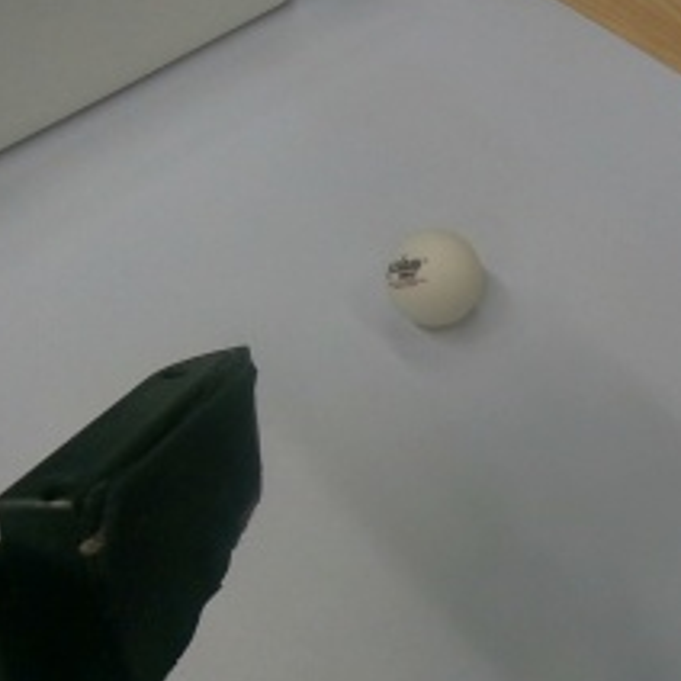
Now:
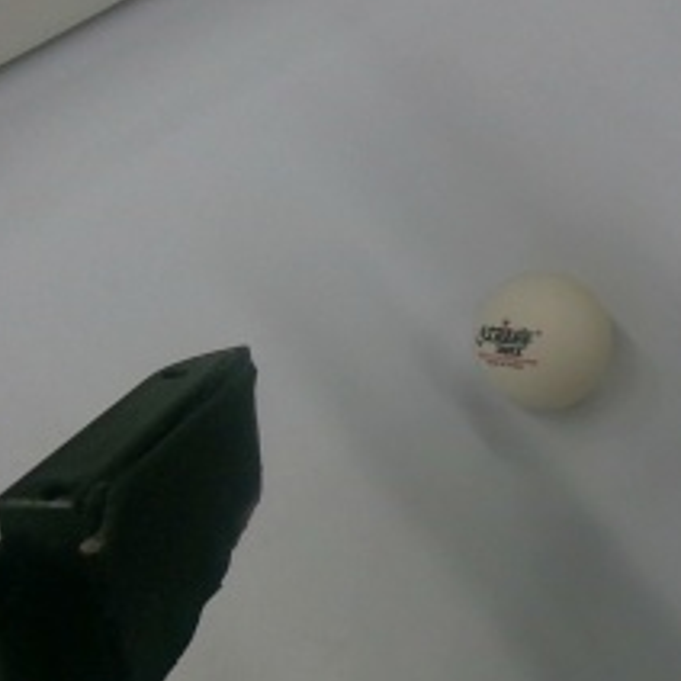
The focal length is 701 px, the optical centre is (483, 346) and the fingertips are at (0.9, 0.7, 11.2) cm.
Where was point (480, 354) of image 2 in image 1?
[389, 283]
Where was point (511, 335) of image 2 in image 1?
[407, 264]
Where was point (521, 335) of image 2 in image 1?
[414, 264]
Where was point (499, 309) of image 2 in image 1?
[401, 253]
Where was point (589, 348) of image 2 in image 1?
[465, 278]
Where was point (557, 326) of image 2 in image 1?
[441, 260]
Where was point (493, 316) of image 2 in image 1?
[397, 255]
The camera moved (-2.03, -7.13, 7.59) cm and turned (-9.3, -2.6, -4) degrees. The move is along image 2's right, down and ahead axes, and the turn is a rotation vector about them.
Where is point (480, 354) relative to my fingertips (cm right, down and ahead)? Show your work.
Same point in image 1: (389, 283)
Lens distortion: small
With the camera's turn undone = (389, 283) rotated by (9.3, 2.6, 4) degrees = (428, 161)
Shift in y = 161 - 354 = -193 px
Pixels from centre = 161 - 346 = -185 px
Depth = (focal length * move down - pixels from centre * move ahead) / shift = (701 * (-7.13) - (-185) * 7.59) / (-193) = (-4998.13 - (-1404.15)) / (-193) = -3593.98 / (-193) = 18.6 cm
Right of the camera = (x - centre x) * depth / focal length = (480 - 483) * 18.6 / 701 = -0.1 cm
Down from the camera = (y - centre y) * depth / focal length = (354 - 346) * 18.6 / 701 = 0.2 cm
From the fingertips = (right, down, depth) - fingertips = (-0.1, 0.2, 18.6) - (0.9, 0.7, 11.2) = (-1.0, -0.5, 7.4) cm
Is that point where the fingertips would close? no
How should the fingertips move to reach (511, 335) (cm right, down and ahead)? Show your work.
Same point in image 1: (407, 264)
Lens distortion: small
With the camera's turn undone = (407, 264) rotated by (9.3, 2.6, 4) degrees = (447, 142)
Shift in y = 142 - 335 = -193 px
Pixels from centre = 142 - 346 = -204 px
Depth = (focal length * move down - pixels from centre * move ahead) / shift = (701 * (-7.13) - (-204) * 7.59) / (-193) = (-4998.13 - (-1548.36)) / (-193) = -3449.77 / (-193) = 17.9 cm
Right of the camera = (x - centre x) * depth / focal length = (511 - 483) * 17.9 / 701 = 0.7 cm
Down from the camera = (y - centre y) * depth / focal length = (335 - 346) * 17.9 / 701 = -0.3 cm
From the fingertips = (right, down, depth) - fingertips = (0.7, -0.3, 17.9) - (0.9, 0.7, 11.2) = (-0.2, -1.0, 6.7) cm
Is that point where the fingertips would close? no
